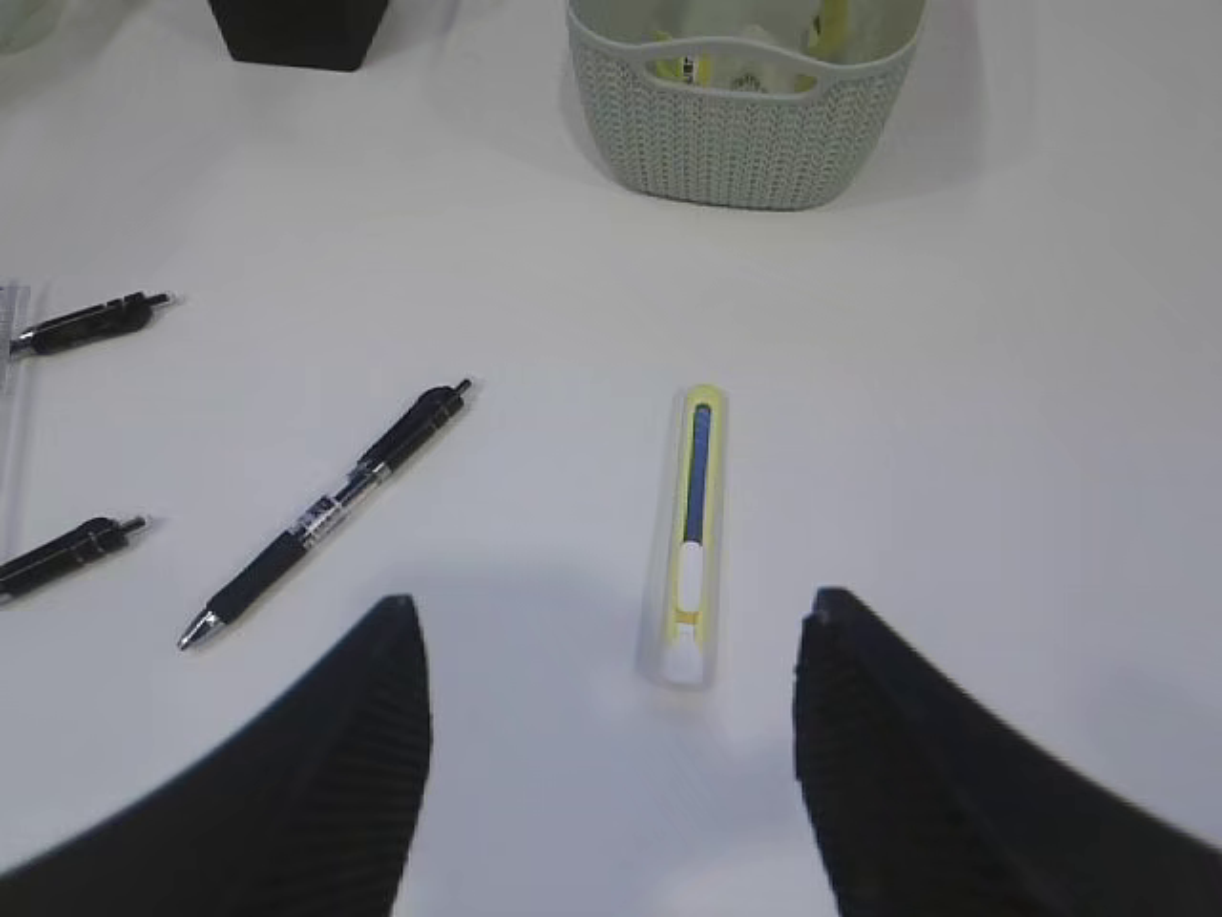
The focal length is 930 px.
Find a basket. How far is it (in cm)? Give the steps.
Position in the image: (680, 142)
Opposite edges: (583, 105), (892, 105)
Size in pixels = 892 - 583 = 309 px
Real size ≈ 13.3 cm
Distance = focal length * real size / size in pixels = 930 * 13.3 / 309 = 40.0 cm
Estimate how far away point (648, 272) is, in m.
0.433
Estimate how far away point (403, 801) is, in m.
0.107
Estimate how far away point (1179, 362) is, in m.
0.397
